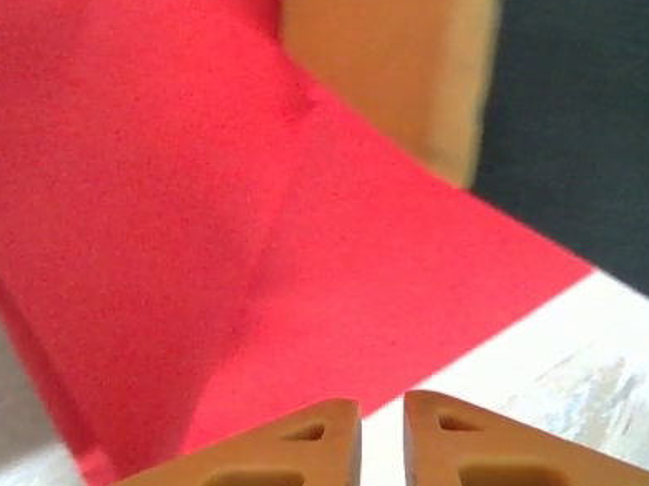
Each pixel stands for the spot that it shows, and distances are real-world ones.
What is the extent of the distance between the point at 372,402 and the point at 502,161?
89 mm

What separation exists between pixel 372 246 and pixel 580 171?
0.207ft

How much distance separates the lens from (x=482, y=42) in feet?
0.21

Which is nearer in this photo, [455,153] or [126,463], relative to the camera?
[455,153]

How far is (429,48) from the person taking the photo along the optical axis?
6.7 cm

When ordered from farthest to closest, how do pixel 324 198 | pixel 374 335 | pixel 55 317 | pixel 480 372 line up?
pixel 480 372, pixel 374 335, pixel 324 198, pixel 55 317

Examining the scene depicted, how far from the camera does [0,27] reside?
0.237 ft

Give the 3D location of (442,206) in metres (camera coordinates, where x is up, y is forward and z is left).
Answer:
(0.008, 0.135, -0.025)

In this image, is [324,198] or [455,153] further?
[324,198]

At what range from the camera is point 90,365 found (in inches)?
3.81

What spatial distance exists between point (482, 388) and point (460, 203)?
0.06m

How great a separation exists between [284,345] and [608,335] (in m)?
0.15

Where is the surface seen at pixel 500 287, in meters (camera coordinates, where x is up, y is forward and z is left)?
(-0.011, 0.163, -0.045)

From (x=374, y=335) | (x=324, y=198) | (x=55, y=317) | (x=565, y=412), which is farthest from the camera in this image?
(x=565, y=412)

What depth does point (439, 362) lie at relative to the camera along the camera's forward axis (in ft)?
0.52

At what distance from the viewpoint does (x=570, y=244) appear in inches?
2.70

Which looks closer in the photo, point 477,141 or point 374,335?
point 477,141

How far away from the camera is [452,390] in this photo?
6.55 inches

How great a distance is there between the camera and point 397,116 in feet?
0.24

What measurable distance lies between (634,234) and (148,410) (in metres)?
0.08

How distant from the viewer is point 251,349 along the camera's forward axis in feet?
0.38

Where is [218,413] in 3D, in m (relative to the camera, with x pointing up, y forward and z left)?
(-0.029, 0.117, 0.018)
